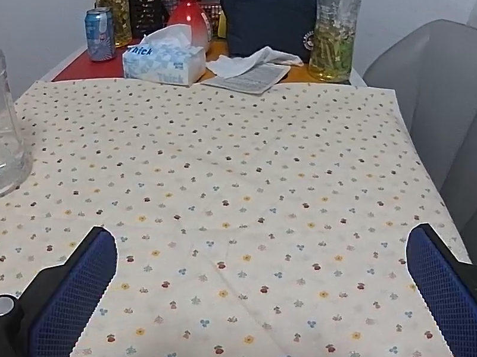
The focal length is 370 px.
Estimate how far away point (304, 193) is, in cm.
42.0
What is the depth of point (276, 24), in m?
0.74
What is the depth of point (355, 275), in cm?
31.9
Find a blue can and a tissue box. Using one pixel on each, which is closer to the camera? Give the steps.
Blue can: at (99, 21), depth ≈ 70.8 cm
Tissue box: at (168, 63), depth ≈ 62.6 cm
Comparison: 62.6 < 70.8
Closer to the camera: tissue box
